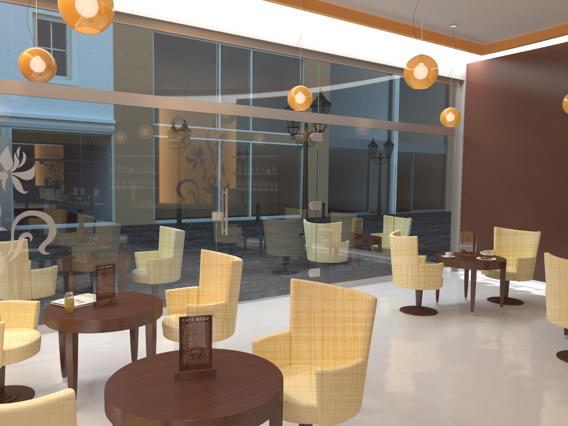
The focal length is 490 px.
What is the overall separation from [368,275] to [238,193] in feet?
9.04

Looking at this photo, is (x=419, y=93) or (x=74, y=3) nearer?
(x=74, y=3)

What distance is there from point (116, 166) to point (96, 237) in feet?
2.75

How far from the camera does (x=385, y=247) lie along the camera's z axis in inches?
320

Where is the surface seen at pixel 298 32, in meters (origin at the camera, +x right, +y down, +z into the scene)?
(0.19, -2.48, 6.77)

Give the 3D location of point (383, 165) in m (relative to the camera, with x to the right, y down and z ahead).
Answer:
(1.61, -0.78, 7.97)

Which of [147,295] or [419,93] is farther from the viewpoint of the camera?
[419,93]

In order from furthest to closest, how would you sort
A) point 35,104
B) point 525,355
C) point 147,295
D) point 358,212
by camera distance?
point 358,212 → point 35,104 → point 525,355 → point 147,295

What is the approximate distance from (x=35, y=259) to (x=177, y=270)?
1593 mm

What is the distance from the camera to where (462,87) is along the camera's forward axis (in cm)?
893

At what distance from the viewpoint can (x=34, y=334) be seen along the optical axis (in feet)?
12.4

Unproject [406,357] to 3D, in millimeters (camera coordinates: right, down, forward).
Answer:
(1166, 1377, 4688)

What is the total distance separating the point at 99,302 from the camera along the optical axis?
3831 millimetres

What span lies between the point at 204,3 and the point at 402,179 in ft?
13.9

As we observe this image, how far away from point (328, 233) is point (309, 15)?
3094 mm

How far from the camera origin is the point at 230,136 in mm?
6377

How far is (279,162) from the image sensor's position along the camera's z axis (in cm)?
683

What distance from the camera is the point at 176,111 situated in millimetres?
5943

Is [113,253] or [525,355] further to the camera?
[113,253]

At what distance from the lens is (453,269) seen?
9.16 m

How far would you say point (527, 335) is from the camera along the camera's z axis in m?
5.41

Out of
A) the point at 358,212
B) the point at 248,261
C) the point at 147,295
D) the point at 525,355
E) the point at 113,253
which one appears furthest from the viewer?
the point at 358,212

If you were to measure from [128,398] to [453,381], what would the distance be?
2921 millimetres
